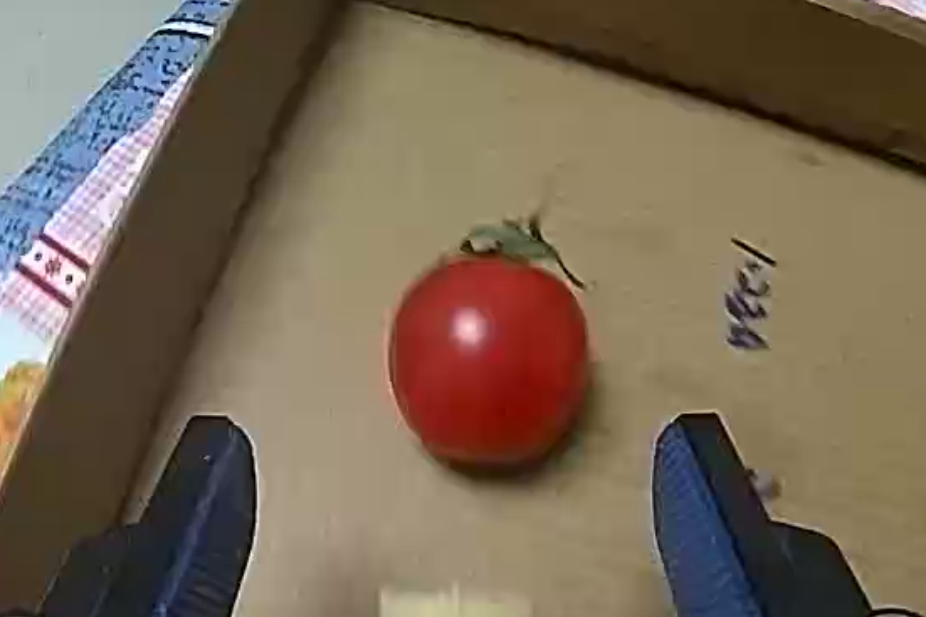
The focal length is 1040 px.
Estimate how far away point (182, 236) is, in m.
0.173
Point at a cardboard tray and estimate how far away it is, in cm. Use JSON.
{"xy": [441, 52], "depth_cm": 21.7}
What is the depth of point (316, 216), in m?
0.196
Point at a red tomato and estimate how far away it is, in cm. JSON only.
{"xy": [488, 333], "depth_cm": 15.7}
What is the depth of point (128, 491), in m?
0.167
